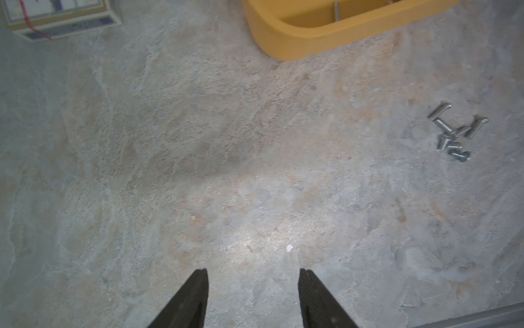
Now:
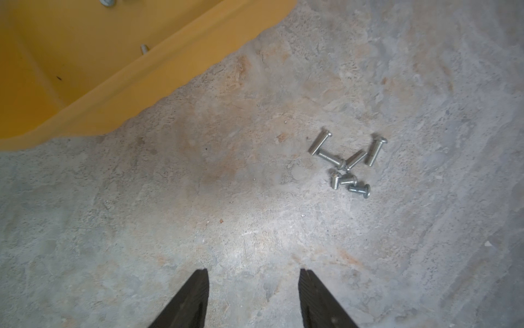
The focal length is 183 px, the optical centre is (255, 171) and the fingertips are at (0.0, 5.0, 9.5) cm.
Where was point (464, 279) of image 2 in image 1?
[513, 244]
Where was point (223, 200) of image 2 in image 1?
[355, 141]
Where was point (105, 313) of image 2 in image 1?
[231, 218]
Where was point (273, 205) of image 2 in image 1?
[391, 154]
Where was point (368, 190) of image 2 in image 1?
[468, 156]
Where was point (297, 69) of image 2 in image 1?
[435, 53]
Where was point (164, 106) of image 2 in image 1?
[332, 54]
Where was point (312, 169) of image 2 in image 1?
[426, 131]
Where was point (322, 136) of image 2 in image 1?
[442, 107]
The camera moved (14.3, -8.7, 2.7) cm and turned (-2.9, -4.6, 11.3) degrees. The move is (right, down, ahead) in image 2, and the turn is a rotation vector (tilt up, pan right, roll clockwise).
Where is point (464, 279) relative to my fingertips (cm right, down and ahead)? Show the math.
Same point in image 1: (513, 244)
Lens distortion: small
With the camera's turn undone = (513, 244) rotated by (2.9, 4.6, -11.3) degrees = (569, 183)
Disparity in x = 569 − 464 = 105 px
Pixels from centre = 569 − 255 = 314 px
Depth = (focal length × move right − pixels from centre × move ahead) ÷ disparity = (183 × 14.3 − 314 × 2.7) ÷ 105 = (2616.9 − 847.8) ÷ 105 = 1769.1 ÷ 105 = 16.8 cm
Right of the camera ≈ 19.3 cm
Down from the camera ≈ 9.2 cm
Offset = (right, down, depth) − fingertips = (19.3, 9.2, 16.8) − (0.0, 5.0, 9.5) = (19.3, 4.2, 7.3) cm
Between the fingers? no
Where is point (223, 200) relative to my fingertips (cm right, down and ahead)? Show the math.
Same point in image 1: (355, 141)
Lens distortion: small
With the camera's turn undone = (355, 141) rotated by (2.9, 4.6, -11.3) degrees = (367, 108)
Disparity in x = 367 − 223 = 144 px
Pixels from centre = 367 − 255 = 112 px
Depth = (focal length × move right − pixels from centre × move ahead) ÷ disparity = (183 × 14.3 − 112 × 2.7) ÷ 144 = (2616.9 − 302.4) ÷ 144 = 2314.5 ÷ 144 = 16.1 cm
Right of the camera ≈ -2.8 cm
Down from the camera ≈ 2.4 cm
Offset = (right, down, depth) − fingertips = (-2.8, 2.4, 16.1) − (0.0, 5.0, 9.5) = (-2.8, -2.6, 6.6) cm
Between the fingers? no
